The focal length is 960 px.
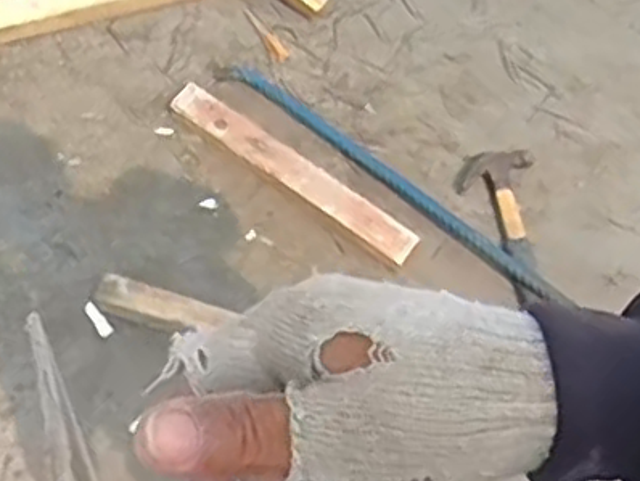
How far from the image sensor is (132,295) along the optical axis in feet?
4.760

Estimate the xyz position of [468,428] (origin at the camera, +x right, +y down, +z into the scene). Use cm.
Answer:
(4.2, 5.4, 28.1)

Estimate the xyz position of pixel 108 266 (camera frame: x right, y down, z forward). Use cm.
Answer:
(-34.4, 4.2, 154.1)

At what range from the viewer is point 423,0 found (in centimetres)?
174.8

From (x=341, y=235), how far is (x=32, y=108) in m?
0.597

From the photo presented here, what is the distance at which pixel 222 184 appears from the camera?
1.607m

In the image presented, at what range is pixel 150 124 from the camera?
63.76 inches

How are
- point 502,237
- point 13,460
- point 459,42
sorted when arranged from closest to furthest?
point 13,460
point 502,237
point 459,42

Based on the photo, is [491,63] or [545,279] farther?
[491,63]

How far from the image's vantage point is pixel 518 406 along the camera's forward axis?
0.288 m

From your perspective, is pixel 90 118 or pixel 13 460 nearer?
pixel 13 460

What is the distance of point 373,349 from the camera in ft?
0.948

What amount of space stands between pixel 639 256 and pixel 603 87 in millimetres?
320

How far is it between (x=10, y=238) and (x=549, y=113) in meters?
0.933

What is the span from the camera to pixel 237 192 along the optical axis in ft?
5.244

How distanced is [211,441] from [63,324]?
1.276 meters

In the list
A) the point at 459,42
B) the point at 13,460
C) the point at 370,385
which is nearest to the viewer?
the point at 370,385

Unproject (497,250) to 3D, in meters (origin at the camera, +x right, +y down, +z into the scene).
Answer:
(0.278, 0.015, 1.529)

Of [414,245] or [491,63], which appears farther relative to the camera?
[491,63]

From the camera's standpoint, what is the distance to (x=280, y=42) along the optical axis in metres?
1.697

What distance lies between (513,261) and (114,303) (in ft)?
2.053

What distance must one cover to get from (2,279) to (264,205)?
43.9cm

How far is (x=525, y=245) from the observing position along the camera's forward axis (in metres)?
1.560
